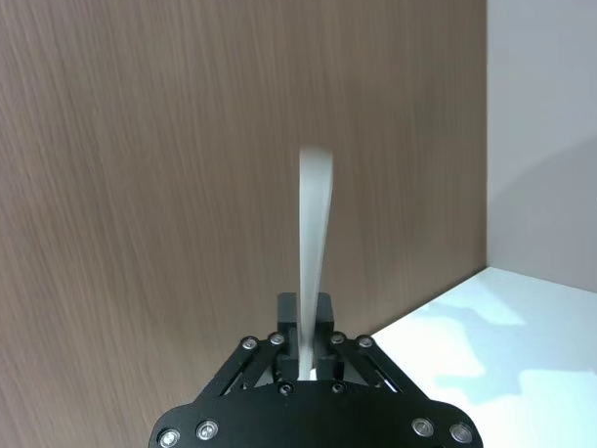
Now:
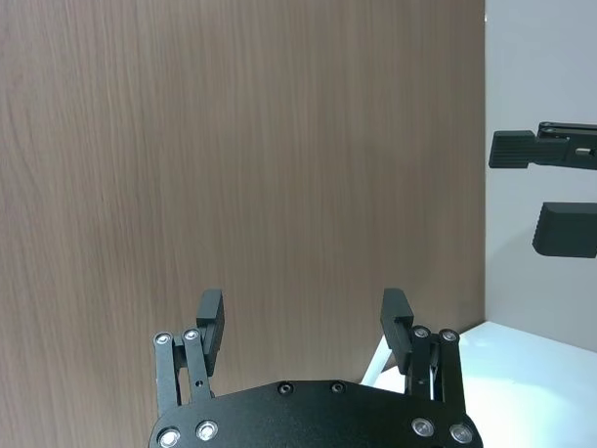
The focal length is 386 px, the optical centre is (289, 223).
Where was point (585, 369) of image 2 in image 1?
[591, 314]
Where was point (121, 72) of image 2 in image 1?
[25, 15]
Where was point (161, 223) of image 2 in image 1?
[108, 198]
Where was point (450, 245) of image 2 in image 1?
[448, 190]
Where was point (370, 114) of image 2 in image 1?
[350, 48]
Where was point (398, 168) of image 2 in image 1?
[386, 110]
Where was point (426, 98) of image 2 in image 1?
[416, 23]
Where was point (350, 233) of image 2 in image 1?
[334, 188]
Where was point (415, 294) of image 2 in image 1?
[410, 247]
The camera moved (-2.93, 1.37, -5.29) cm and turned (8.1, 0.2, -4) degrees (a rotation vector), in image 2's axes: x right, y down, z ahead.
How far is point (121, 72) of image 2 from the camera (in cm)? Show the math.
Same point in image 1: (25, 15)
Lens distortion: small
With the camera's turn undone = (25, 15) rotated by (-8.1, -0.2, 4) degrees = (53, 64)
Shift in x = 53 − 121 = -68 px
Pixels from centre = 53 − 289 = -236 px
Depth = (focal length × move right − pixels from centre × move ahead) / shift = (386 × (-2.93) − (-236) × (-5.29)) / (-68) = (-1130.98 − 1248.44) / (-68) = -2379.42 / (-68) = 35.0 cm
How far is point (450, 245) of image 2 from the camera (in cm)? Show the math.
Same point in image 1: (448, 190)
Lens distortion: small
With the camera's turn undone = (448, 190) rotated by (-8.1, -0.2, 4) degrees = (446, 256)
Shift in y = 256 − 245 = 11 px
Pixels from centre = 256 − 223 = 33 px
Depth = (focal length × move down − pixels from centre × move ahead) / shift = (386 × 1.37 − 33 × (-5.29)) / 11 = (528.82 − (-174.57)) / 11 = 703.39 / 11 = 63.9 cm
